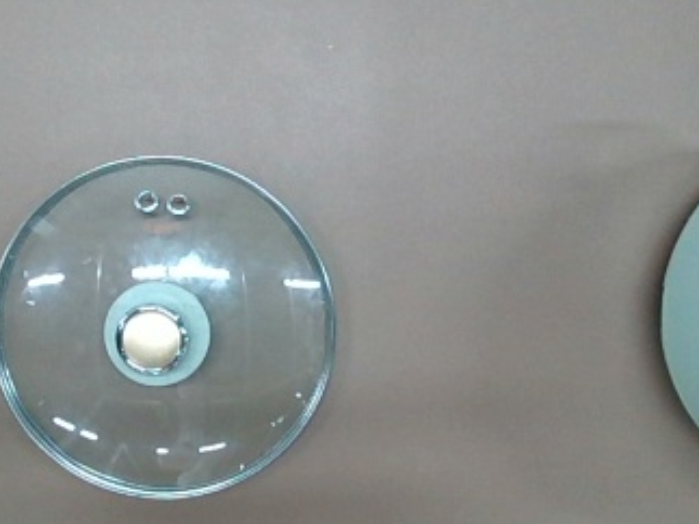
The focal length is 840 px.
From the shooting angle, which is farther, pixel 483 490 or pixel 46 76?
pixel 483 490

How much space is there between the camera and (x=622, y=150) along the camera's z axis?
597mm

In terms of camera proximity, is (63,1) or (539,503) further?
(539,503)

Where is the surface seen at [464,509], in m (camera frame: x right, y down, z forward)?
(0.080, 0.176, 0.600)

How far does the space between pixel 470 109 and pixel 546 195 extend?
79 millimetres

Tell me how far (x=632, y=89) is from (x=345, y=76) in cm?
19.5

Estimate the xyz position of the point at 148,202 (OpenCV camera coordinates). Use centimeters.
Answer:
(-13.7, -4.1, 56.2)

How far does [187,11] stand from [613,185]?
312 mm

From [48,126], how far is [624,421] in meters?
0.448

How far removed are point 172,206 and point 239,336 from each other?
0.329ft

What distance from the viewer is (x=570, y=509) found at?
609 mm

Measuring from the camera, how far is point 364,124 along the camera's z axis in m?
0.576

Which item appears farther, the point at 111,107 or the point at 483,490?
the point at 483,490

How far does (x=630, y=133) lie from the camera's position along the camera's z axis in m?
0.597

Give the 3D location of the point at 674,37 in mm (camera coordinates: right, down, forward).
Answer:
(216, -150, 596)

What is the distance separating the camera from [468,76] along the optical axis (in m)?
0.582

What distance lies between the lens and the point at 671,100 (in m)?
0.599

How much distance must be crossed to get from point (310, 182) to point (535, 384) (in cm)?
21.1

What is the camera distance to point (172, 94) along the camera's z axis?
559 millimetres

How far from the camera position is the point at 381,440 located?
1.938 ft

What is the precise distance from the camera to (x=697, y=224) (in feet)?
1.858
